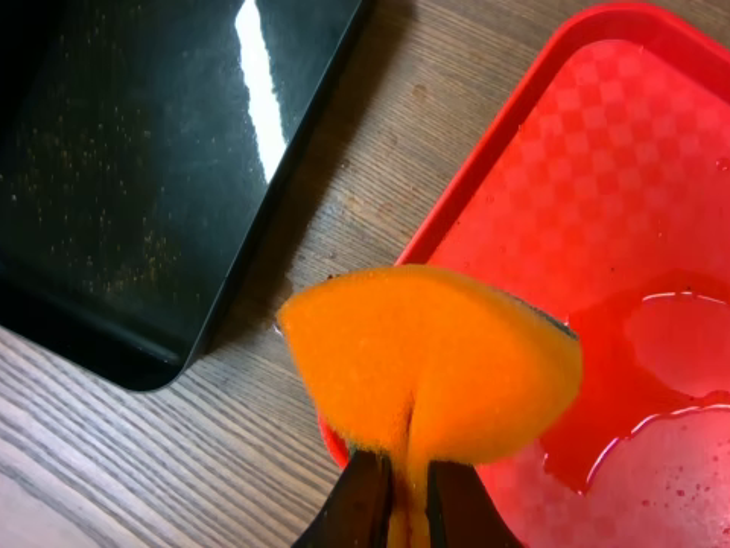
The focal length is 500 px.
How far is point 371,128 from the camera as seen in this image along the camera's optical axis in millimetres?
283

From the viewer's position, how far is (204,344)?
27.0 cm

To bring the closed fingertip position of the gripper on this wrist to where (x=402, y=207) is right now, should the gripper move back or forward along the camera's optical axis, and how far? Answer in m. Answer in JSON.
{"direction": "forward", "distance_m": 0.185}

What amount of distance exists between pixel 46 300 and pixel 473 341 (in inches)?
11.54

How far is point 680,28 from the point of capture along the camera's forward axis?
248 mm

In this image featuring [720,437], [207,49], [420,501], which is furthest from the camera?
[207,49]

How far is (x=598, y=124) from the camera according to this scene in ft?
0.87

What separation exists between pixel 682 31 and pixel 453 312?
260 millimetres

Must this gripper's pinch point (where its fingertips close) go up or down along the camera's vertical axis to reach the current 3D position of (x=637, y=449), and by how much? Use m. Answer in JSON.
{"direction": "down", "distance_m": 0.063}

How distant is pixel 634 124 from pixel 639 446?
179 millimetres

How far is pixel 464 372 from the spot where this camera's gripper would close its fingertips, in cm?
2.2

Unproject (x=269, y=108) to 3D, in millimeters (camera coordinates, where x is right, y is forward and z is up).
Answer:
(-53, 287, 94)

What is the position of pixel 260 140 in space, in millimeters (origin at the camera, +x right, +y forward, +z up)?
(-58, 287, 75)

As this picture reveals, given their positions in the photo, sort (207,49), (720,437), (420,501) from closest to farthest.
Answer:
(420,501) → (720,437) → (207,49)

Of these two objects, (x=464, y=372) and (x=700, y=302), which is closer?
(x=464, y=372)

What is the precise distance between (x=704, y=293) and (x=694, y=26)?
0.497ft

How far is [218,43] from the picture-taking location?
0.29 meters

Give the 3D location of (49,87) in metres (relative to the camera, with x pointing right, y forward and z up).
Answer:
(-0.182, 0.304, 0.108)

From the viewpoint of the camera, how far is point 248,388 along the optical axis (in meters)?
0.29

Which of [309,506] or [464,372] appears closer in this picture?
[464,372]

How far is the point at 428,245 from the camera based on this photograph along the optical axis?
26.9 centimetres

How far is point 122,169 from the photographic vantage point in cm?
29.7

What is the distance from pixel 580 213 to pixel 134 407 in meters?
0.28

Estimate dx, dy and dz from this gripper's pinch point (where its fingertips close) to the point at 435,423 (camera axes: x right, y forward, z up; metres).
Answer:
(0.004, -0.013, 0.009)

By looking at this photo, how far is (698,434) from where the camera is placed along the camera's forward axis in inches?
9.98

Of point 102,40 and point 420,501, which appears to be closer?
point 420,501
